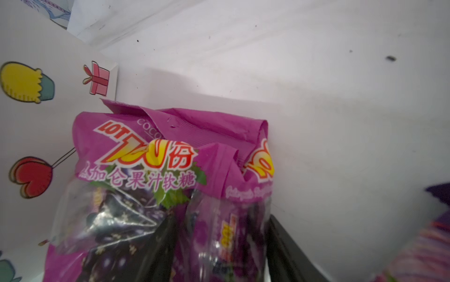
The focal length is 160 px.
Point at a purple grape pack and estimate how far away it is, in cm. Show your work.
Position in the image: (152, 156)
Endpoints: (92, 192), (269, 211)
Apparent size = √((269 − 92)² + (211 − 192)²) = 178 px
Real size ≈ 9.7 cm
Depth = focal length × real size ÷ apparent size = 160 × 9.7 ÷ 178 = 8.7 cm
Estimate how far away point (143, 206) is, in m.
0.085
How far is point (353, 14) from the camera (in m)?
0.095
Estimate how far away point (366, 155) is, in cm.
8.9
